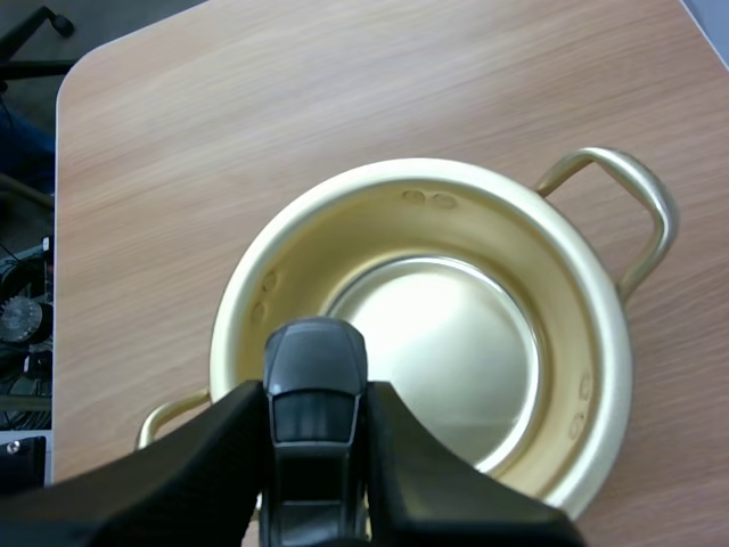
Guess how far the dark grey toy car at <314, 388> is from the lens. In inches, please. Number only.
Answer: 4.1
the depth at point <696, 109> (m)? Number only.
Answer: 0.239
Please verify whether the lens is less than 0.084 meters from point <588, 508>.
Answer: No
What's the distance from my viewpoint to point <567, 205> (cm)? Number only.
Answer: 24.1
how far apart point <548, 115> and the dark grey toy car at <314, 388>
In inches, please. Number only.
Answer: 9.1
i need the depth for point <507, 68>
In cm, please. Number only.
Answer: 27.6
